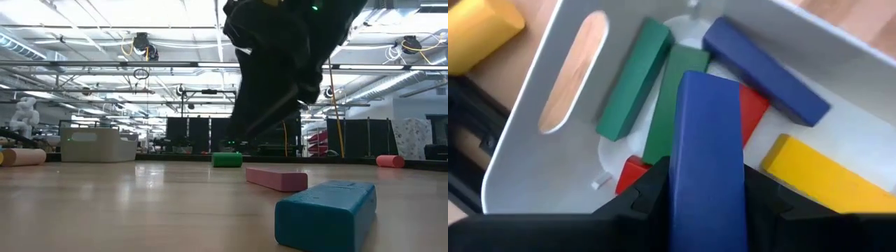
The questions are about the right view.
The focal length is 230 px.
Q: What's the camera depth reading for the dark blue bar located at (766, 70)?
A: 117 millimetres
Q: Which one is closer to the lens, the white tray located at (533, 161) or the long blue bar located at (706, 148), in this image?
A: the long blue bar
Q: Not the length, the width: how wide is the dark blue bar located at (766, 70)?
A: 19 millimetres
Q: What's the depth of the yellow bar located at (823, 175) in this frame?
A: 124 millimetres
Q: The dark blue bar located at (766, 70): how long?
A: 74 millimetres
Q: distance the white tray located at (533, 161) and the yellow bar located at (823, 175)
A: 148 millimetres
